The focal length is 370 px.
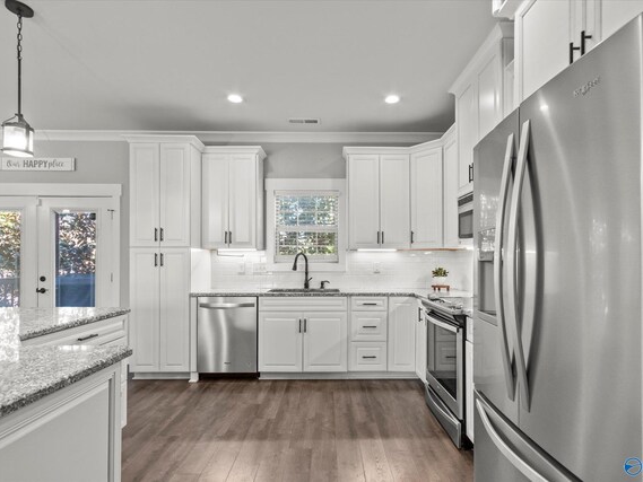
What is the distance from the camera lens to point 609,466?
812 millimetres

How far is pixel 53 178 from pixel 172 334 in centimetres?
250

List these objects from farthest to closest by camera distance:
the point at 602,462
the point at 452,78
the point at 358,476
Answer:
1. the point at 452,78
2. the point at 358,476
3. the point at 602,462

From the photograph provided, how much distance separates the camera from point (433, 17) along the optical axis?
7.62 ft

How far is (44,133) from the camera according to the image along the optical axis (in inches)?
181

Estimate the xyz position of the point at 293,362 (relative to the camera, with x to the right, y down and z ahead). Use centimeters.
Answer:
(-29, 127, 390)

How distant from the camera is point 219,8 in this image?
2.26 metres

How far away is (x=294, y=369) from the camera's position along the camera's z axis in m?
3.89

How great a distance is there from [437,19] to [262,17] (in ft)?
3.60

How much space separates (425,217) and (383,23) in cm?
211

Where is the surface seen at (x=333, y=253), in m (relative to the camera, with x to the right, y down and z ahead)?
(0.16, 0.15, 4.57)

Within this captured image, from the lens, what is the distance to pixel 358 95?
343 centimetres

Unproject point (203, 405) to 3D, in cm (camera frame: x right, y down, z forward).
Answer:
(-101, 143, 326)

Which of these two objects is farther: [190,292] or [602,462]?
[190,292]

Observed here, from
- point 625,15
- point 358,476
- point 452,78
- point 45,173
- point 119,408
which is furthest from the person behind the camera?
point 45,173

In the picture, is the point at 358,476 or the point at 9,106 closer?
the point at 358,476

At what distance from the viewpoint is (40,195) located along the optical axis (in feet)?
14.9

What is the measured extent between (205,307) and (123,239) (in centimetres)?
147

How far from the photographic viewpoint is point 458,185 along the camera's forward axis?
3194 millimetres

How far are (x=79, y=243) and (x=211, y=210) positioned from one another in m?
1.72

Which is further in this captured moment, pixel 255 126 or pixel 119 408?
pixel 255 126

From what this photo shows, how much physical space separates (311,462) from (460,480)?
886 mm

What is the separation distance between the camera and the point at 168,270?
400 centimetres
